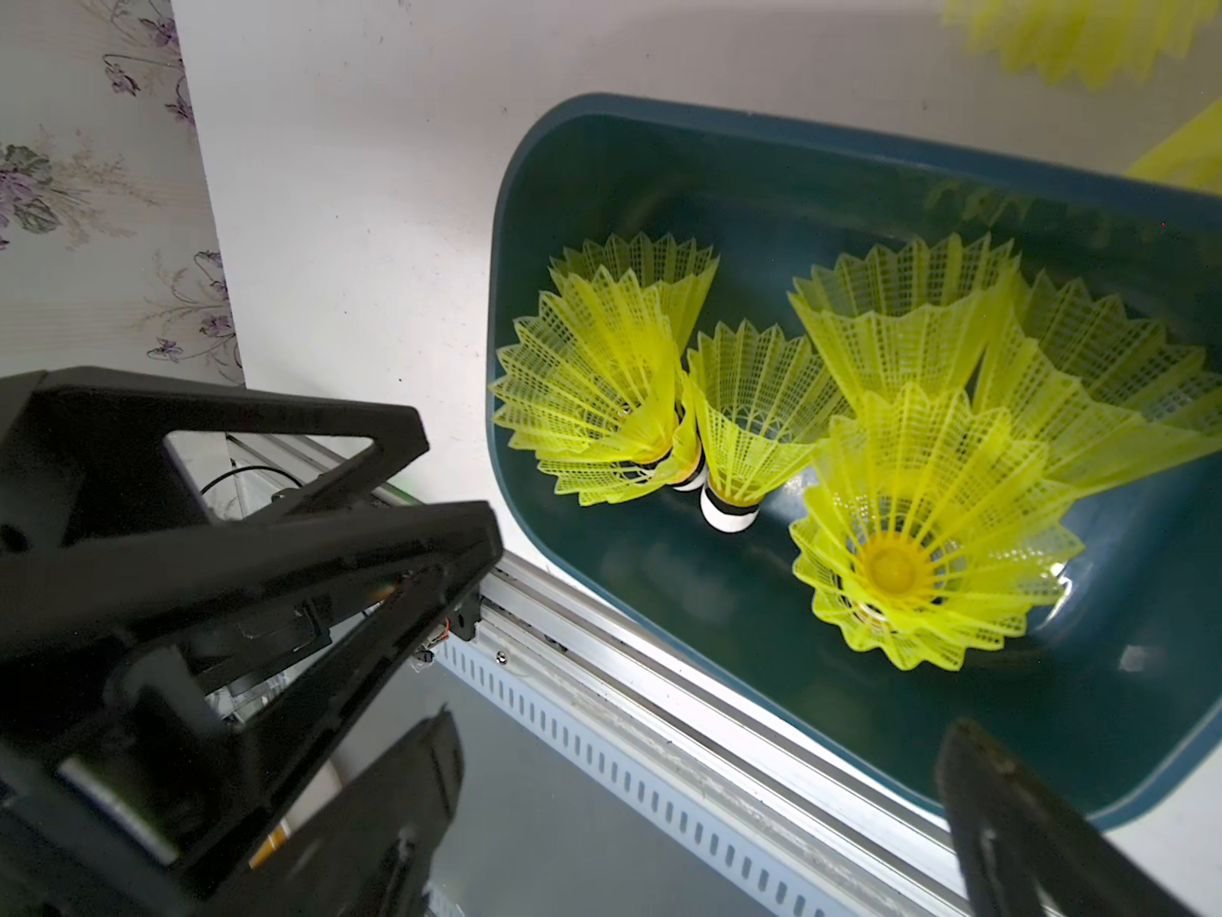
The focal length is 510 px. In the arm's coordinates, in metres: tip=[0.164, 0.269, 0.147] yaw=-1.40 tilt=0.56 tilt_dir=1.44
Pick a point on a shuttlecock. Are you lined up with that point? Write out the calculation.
Shuttlecock: at (738, 393)
Spot straight below the gripper: (813, 565)
Offset right in the picture ≈ -0.048 m
Offset up in the picture ≈ 0.037 m
Picture right, in the arm's axes = (cos(yaw), sin(yaw)) = (cos(-1.40), sin(-1.40)) = (0.170, -0.985)
Picture up, in the arm's axes = (-sin(yaw), cos(yaw)) = (0.985, 0.170)
Move = offset right × picture right + offset up × picture up = -0.048 × (0.170, -0.985) + 0.037 × (0.985, 0.170) = (0.028, 0.054) m
New position = tip + move = (0.164, 0.269) + (0.028, 0.054) = (0.192, 0.323) m
Distance to move = √(0.028² + 0.054²) = 0.061 m
Lined up (within 0.02 m)? 0.061 ≥ 0.02, so no
